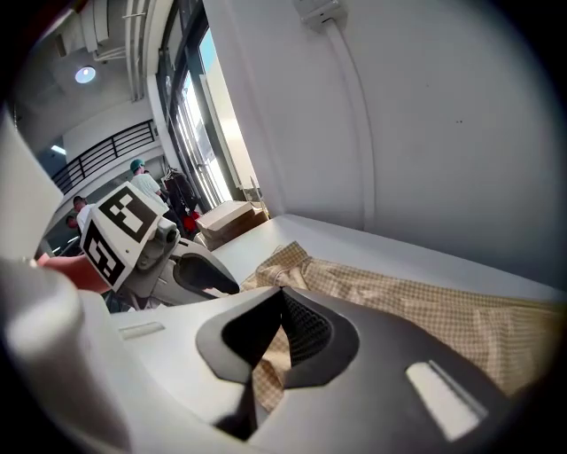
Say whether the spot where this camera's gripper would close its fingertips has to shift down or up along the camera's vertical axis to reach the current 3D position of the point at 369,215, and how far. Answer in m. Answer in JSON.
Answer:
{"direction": "up", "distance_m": 0.072}

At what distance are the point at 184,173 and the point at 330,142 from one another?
3.40 meters

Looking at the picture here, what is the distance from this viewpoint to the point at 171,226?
0.457ft

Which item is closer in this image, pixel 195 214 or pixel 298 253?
pixel 298 253

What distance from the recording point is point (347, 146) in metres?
0.24

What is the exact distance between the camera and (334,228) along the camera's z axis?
308mm

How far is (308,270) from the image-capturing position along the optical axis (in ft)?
0.70

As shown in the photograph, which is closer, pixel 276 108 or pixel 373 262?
pixel 373 262

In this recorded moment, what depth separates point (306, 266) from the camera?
22.4 centimetres

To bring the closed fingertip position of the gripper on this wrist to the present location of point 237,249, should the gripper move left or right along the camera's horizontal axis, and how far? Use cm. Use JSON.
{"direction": "left", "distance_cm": 11.1}

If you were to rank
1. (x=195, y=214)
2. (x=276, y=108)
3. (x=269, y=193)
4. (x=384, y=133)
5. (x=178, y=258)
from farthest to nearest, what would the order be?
(x=195, y=214) → (x=269, y=193) → (x=276, y=108) → (x=384, y=133) → (x=178, y=258)

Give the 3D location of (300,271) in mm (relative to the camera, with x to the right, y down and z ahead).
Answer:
(31, 81, 214)

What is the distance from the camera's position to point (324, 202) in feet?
1.14

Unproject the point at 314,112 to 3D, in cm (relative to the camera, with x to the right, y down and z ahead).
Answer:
(7.2, -24.4, 24.0)

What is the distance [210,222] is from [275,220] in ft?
0.83

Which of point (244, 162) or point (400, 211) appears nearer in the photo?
point (400, 211)

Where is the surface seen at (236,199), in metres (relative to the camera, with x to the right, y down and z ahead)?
(-0.493, -0.249, 1.373)

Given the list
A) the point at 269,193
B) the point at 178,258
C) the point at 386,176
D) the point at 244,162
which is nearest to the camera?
the point at 178,258

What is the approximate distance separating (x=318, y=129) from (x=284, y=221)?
0.875ft

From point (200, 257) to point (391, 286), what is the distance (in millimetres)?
271

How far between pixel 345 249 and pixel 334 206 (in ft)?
0.44

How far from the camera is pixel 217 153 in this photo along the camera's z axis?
1151mm

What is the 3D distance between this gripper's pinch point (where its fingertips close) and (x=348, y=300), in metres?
0.11

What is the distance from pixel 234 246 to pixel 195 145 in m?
2.06

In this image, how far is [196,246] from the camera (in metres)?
0.18

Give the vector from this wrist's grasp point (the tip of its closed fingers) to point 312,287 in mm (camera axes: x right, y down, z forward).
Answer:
(51, 43, 79)

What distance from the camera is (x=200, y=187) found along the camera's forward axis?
2.22 m
